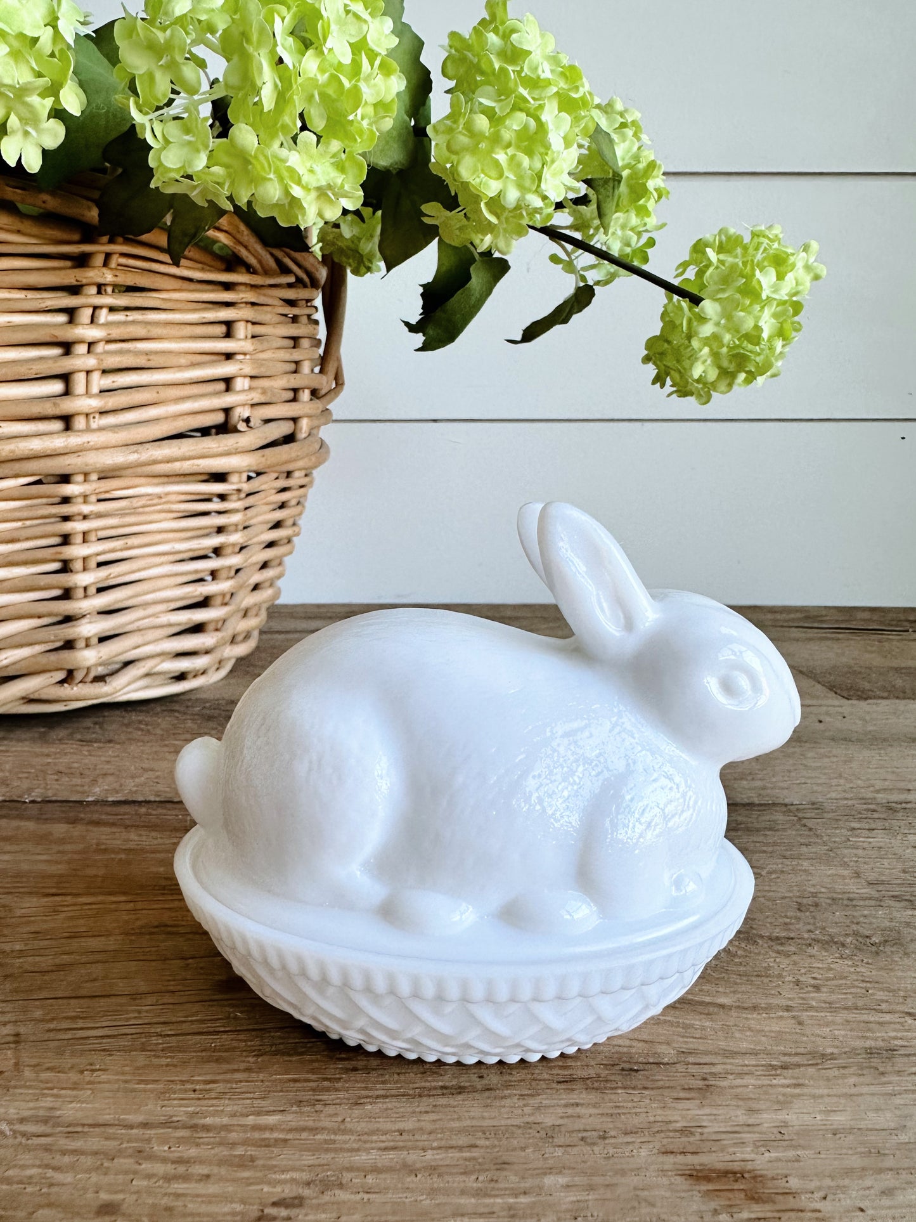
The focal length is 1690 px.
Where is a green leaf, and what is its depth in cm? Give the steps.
Position in the image: (89, 121)
Opposite edges: (55, 186), (104, 56)
Size in pixels = √((104 − 55)² + (186 − 56)²) = 139 px
Real size ≈ 4.1 cm
Depth = focal length × real size ÷ size in pixels = 1690 × 4.1 ÷ 139 = 49.8 cm
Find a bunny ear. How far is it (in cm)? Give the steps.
Position in the image: (591, 579)
Opposite edges: (549, 502), (627, 643)
Size in pixels = √((627 − 549)² + (643 − 502)²) = 161 px
Real size ≈ 4.0 cm
Depth = focal length × real size ÷ size in pixels = 1690 × 4.0 ÷ 161 = 42.0 cm
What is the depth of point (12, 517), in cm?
57.0
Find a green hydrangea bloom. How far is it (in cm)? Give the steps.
Position in the image: (277, 177)
Opposite edges: (165, 182), (361, 182)
Size in pixels = 361 − 165 = 196 px
Real size ≈ 5.2 cm
Depth = focal length × real size ÷ size in pixels = 1690 × 5.2 ÷ 196 = 44.8 cm
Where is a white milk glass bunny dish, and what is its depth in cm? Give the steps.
Position in the image: (489, 810)
Opposite edges: (210, 933), (792, 678)
Size in pixels = √((792 − 210)² + (933 − 678)²) = 635 px
Real size ≈ 15.2 cm
Depth = focal length × real size ÷ size in pixels = 1690 × 15.2 ÷ 635 = 40.5 cm
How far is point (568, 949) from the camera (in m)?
0.391
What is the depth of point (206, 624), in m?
0.660
